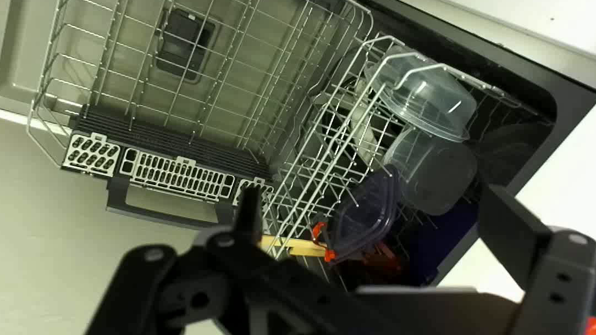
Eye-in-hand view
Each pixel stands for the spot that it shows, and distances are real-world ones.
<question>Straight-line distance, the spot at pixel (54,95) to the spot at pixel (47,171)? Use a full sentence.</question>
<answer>Going straight from the spot at pixel (54,95) to the spot at pixel (47,171) covers 17.8cm.</answer>
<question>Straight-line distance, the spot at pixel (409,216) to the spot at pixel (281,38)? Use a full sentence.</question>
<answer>Going straight from the spot at pixel (409,216) to the spot at pixel (281,38) covers 53.3cm.</answer>
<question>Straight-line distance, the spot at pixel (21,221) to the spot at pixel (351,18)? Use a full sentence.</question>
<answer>Going straight from the spot at pixel (21,221) to the spot at pixel (351,18) covers 86.4cm.</answer>
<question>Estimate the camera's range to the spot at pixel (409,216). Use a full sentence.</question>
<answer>Along the camera's viewing axis, the spot at pixel (409,216) is 90.3cm out.</answer>
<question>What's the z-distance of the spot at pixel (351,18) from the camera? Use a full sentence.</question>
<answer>The camera sees the spot at pixel (351,18) at a depth of 102.2cm.</answer>
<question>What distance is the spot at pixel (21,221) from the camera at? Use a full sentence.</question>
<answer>The distance between the lens and the spot at pixel (21,221) is 79.6cm.</answer>
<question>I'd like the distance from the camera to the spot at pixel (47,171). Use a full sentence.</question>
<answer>The distance from the camera to the spot at pixel (47,171) comes out to 93.8cm.</answer>
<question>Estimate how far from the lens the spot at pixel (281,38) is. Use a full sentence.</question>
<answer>The photo places the spot at pixel (281,38) at a depth of 101.0cm.</answer>
